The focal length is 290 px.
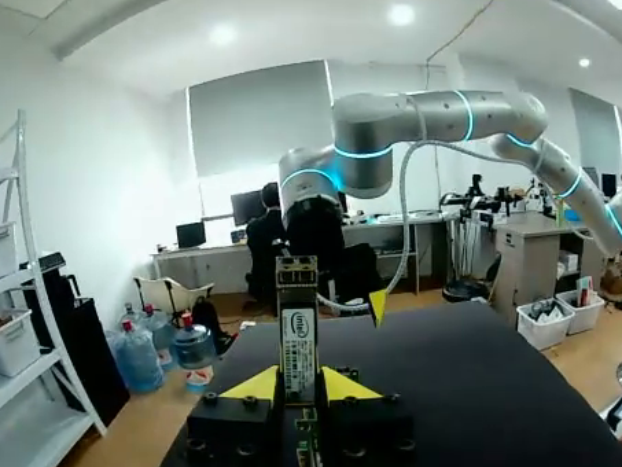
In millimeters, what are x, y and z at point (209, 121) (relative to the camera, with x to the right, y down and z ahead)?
(-1160, -1326, 3048)

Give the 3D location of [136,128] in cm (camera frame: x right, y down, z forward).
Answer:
(-178.9, -114.3, 247.9)

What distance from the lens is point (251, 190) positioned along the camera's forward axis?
3.161 metres

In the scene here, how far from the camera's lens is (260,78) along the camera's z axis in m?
2.917

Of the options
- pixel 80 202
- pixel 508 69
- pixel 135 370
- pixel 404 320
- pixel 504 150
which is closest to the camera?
pixel 504 150

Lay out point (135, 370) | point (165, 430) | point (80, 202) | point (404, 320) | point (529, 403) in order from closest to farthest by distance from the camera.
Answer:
point (529, 403) < point (404, 320) < point (165, 430) < point (135, 370) < point (80, 202)

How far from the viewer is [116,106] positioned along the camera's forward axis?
2.112 m

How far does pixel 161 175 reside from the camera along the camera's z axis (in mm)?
2937

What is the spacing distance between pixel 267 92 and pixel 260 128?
429 mm

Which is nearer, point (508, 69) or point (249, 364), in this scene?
point (249, 364)

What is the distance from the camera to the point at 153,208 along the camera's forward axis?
273.8cm

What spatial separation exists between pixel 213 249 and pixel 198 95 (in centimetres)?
193.1

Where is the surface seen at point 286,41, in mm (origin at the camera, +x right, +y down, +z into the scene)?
(-212, -1847, 2325)

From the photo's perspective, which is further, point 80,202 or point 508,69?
point 508,69

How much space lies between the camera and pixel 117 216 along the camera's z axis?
2.147 m

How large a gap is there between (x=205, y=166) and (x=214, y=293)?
1.539m

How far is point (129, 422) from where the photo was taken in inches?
45.63

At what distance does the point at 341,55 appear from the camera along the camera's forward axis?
2744mm

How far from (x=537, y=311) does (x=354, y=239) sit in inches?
75.21

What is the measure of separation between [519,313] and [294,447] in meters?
1.929

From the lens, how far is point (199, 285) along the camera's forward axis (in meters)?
3.424

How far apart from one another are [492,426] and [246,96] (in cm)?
338.9

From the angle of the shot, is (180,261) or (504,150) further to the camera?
(180,261)
